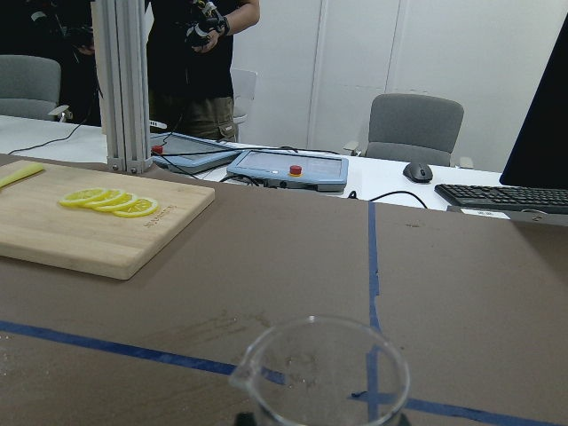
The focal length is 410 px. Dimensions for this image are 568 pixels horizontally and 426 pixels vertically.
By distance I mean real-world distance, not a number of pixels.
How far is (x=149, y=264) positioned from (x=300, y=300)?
0.162 metres

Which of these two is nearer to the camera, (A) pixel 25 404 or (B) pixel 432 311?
(A) pixel 25 404

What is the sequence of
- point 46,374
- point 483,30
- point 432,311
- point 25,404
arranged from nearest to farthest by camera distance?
point 25,404
point 46,374
point 432,311
point 483,30

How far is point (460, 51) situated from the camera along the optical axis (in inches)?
88.67

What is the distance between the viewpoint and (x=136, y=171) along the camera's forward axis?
66.7 cm

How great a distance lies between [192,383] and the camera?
0.288m

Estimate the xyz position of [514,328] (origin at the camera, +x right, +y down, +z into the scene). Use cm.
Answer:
(20.9, 10.7, 37.4)

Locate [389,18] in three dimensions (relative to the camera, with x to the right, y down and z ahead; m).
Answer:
(0.567, -1.055, 2.236)

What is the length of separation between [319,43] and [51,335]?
229.7 centimetres

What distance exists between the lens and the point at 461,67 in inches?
89.75

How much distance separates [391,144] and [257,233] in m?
1.712

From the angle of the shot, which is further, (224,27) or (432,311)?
(224,27)

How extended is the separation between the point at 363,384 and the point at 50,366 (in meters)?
0.225

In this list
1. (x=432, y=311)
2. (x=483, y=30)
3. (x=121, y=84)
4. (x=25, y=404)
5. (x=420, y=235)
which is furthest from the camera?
(x=483, y=30)

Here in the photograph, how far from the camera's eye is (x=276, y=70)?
2421mm

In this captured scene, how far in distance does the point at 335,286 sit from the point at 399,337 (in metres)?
0.087

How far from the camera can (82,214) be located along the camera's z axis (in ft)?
1.595

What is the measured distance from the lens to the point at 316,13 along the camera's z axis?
2276 mm

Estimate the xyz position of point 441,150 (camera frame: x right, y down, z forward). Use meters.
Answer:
(0.770, -0.302, 2.021)

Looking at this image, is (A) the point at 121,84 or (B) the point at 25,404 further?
(A) the point at 121,84

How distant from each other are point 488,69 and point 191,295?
240.2 cm

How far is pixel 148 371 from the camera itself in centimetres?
29.5

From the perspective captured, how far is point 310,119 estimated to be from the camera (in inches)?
98.44
